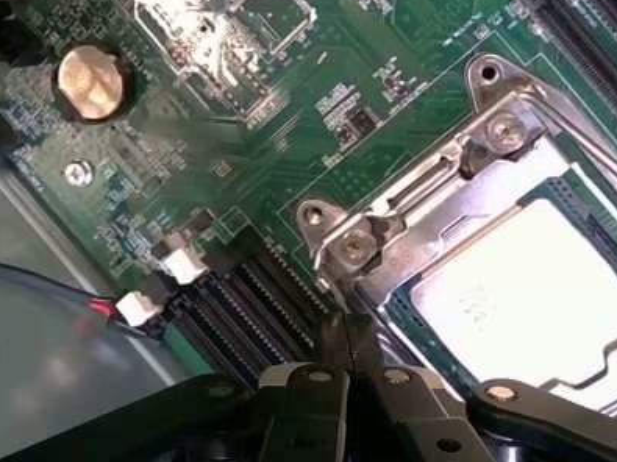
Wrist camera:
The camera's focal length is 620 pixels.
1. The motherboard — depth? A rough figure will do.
I'd say 0.16 metres.
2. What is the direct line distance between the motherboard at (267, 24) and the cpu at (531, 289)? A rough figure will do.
Approximately 0.09 metres.
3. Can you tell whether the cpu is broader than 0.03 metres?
Yes.
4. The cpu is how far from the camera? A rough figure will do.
That's 0.15 metres.
